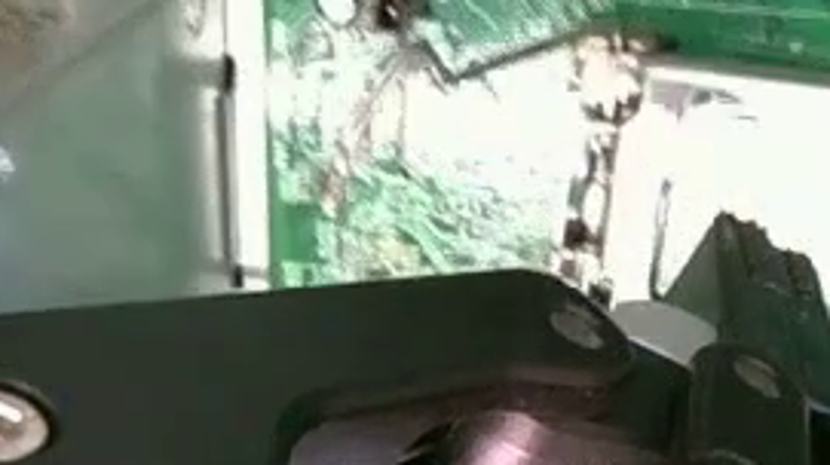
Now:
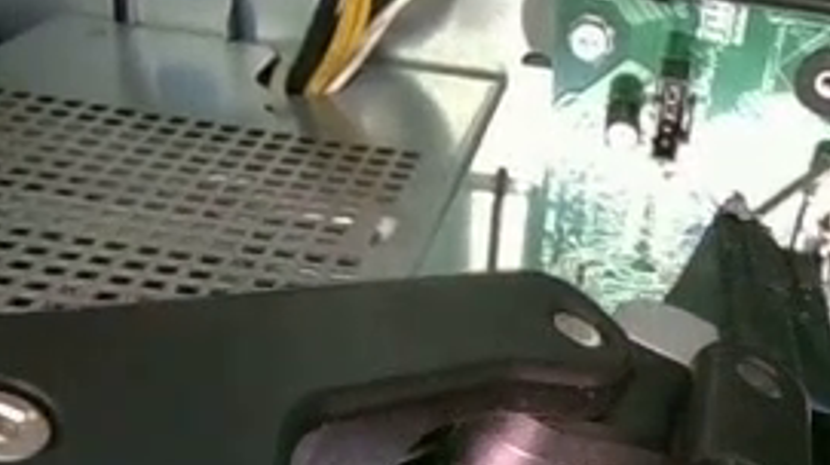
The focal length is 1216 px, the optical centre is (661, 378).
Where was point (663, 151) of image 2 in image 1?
[389, 22]
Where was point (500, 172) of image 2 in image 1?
[226, 63]
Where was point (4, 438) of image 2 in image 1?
on the gripper
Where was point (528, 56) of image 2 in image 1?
out of view
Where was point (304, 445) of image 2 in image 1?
on the gripper
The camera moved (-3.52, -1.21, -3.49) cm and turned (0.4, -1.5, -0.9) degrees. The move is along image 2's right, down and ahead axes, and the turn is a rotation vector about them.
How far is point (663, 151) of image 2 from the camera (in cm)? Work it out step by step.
Match in image 1: (389, 22)
Lens distortion: small
Corrected for the turn = (389, 22) rotated by (-0.4, 1.5, 0.9) degrees = (428, 29)
Shift in x = 428 - 663 = -235 px
Pixels from centre = 428 - 661 = -233 px
Depth = (focal length * move right - pixels from centre * move ahead) / shift = (1216 * (-3.52) - (-233) * (-3.49)) / (-235) = (-4280.32 - 813.17) / (-235) = -5093.49 / (-235) = 21.7 cm
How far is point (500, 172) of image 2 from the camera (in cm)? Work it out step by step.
Match in image 1: (226, 63)
Lens distortion: small
Corrected for the turn = (226, 63) rotated by (-0.4, 1.5, 0.9) degrees = (267, 68)
Shift in x = 267 - 500 = -233 px
Pixels from centre = 267 - 661 = -394 px
Depth = (focal length * move right - pixels from centre * move ahead) / shift = (1216 * (-3.52) - (-394) * (-3.49)) / (-233) = (-4280.32 - 1375.06) / (-233) = -5655.38 / (-233) = 24.3 cm
